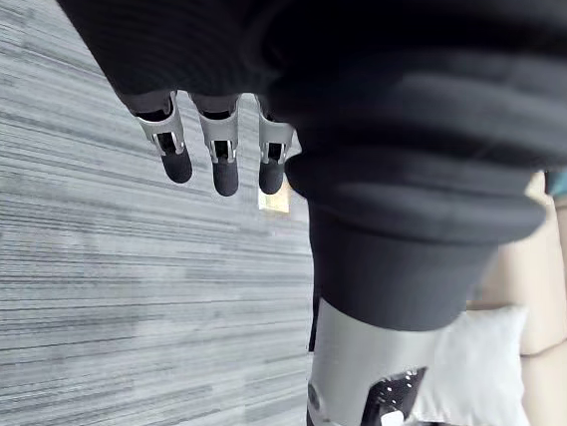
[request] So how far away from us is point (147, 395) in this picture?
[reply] About 54.1 cm.
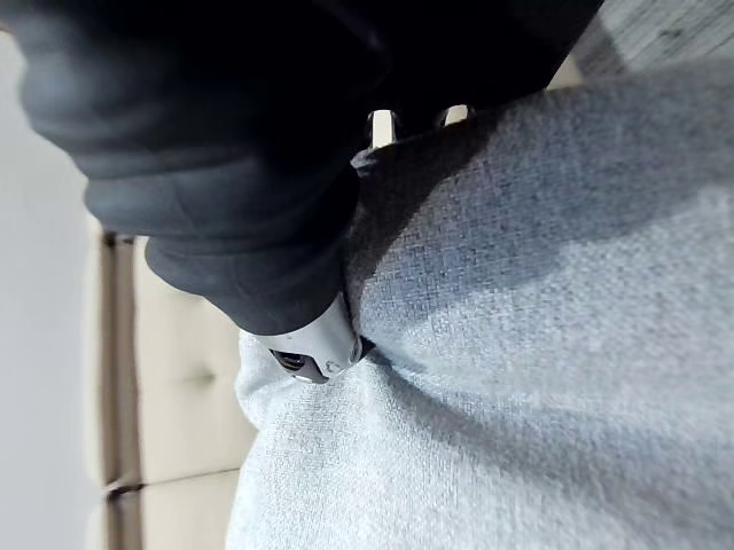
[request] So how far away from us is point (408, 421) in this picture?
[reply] About 8.2 cm.
